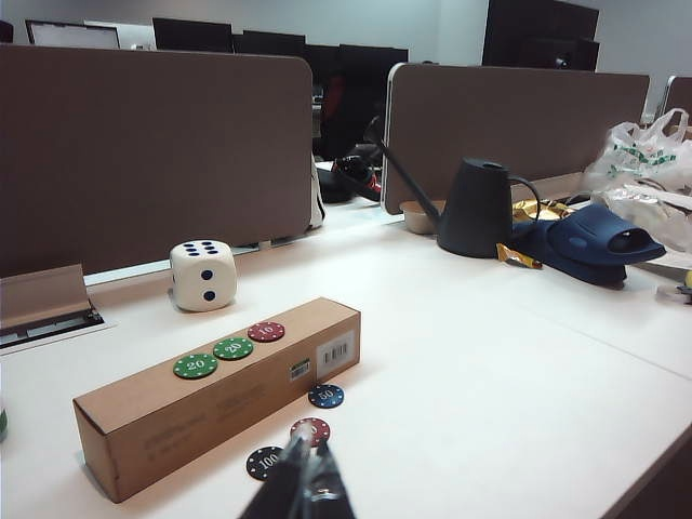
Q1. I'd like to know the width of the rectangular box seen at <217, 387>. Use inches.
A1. 3.6 inches

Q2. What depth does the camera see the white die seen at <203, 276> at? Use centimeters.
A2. 68.2 centimeters

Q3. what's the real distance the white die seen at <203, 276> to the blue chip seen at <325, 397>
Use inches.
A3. 10.6 inches

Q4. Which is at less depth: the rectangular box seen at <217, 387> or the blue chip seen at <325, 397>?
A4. the rectangular box

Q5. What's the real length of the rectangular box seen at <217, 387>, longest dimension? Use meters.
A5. 0.294 meters

